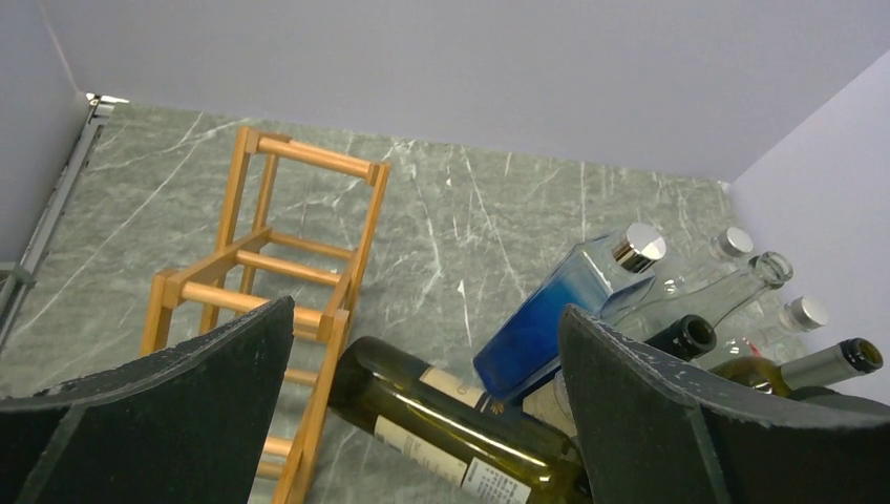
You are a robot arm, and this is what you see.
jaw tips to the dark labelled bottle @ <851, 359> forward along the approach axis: 8.8 centimetres
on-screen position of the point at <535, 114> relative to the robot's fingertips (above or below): Above
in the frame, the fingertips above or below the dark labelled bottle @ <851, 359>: Above
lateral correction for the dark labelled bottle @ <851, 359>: Right
